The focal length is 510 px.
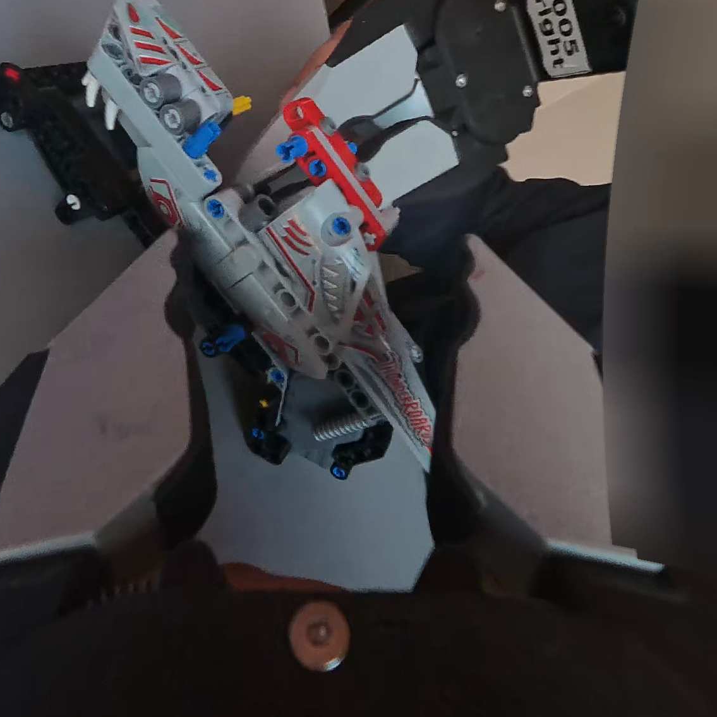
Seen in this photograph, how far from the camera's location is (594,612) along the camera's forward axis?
0.062 meters

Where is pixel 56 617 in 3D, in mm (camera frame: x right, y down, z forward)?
(-33, 27, 57)

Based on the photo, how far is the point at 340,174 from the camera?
0.135 metres

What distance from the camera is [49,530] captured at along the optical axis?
6.4 cm

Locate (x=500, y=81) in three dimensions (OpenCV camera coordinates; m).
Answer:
(0.064, -0.128, 0.220)

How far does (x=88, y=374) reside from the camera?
84mm

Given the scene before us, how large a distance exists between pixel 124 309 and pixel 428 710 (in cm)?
8.0

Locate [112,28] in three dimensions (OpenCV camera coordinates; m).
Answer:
(-0.067, -0.090, 0.122)

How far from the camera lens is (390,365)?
15.1 cm

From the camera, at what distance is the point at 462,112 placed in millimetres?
215

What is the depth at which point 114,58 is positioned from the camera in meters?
0.121

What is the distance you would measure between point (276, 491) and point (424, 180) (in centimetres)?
14.2

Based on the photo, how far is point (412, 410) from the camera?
0.157m

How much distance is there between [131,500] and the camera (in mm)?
68
